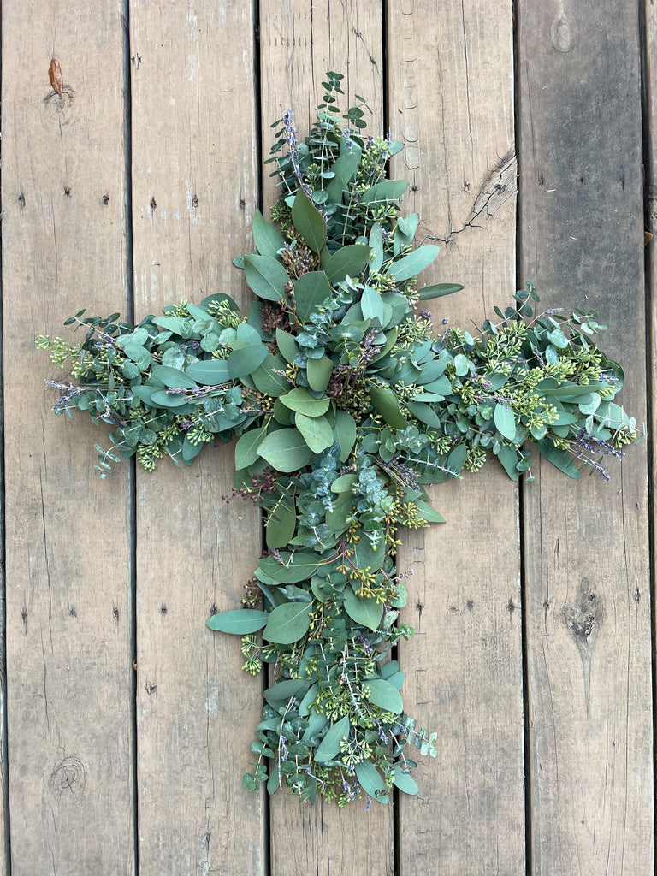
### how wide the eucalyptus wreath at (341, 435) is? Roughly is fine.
Something like 62 cm.

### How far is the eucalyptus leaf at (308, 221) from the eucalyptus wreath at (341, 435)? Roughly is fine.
The distance is about 23 cm.

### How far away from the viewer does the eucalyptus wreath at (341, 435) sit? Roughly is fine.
About 78 cm.

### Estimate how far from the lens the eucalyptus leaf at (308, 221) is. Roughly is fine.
Depth: 77 cm.

